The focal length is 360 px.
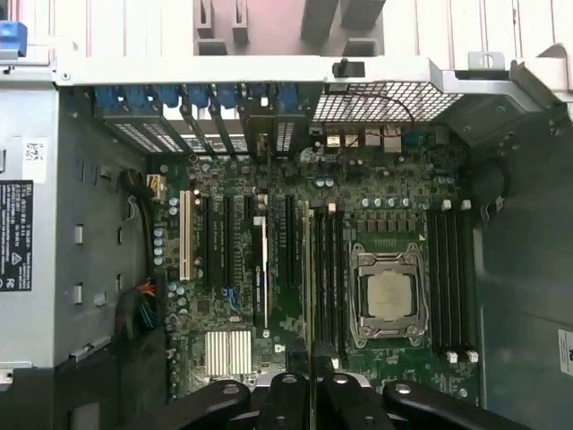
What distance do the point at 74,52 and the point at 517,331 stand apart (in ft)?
1.342

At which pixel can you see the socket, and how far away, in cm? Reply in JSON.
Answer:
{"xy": [387, 296], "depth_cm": 34.7}

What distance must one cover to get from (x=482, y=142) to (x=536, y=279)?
0.121 metres

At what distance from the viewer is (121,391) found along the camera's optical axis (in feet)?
0.761

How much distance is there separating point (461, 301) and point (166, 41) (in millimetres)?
412

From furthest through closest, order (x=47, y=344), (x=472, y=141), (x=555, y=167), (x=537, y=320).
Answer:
1. (x=472, y=141)
2. (x=537, y=320)
3. (x=555, y=167)
4. (x=47, y=344)

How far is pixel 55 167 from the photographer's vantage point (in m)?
0.207

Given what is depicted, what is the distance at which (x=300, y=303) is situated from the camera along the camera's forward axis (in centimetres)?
35.2

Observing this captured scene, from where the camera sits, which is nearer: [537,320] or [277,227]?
[537,320]

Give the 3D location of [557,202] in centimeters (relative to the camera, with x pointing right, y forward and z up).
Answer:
(19.6, 25.3, 1.3)

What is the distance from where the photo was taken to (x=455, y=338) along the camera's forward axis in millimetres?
351

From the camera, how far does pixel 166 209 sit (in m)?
0.351

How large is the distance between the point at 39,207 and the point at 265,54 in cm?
27.3

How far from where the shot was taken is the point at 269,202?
353mm

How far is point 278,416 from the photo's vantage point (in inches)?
3.56

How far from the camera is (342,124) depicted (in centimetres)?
33.1

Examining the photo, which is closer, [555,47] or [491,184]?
[555,47]

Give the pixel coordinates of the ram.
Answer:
[311, 287]

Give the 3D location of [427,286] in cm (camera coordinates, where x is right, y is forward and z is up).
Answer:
(14.4, 35.7, -6.6)
